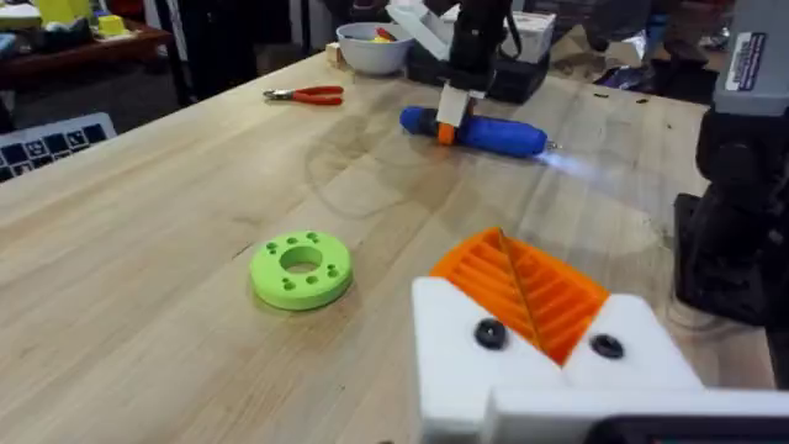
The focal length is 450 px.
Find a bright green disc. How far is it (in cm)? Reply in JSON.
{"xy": [294, 290], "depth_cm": 37.1}
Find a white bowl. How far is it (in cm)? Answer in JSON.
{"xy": [376, 59], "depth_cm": 82.3}
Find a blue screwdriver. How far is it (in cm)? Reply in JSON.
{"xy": [508, 137], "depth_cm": 60.8}
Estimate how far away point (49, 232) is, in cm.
44.6
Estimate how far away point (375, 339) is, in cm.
35.7
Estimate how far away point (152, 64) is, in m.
3.65
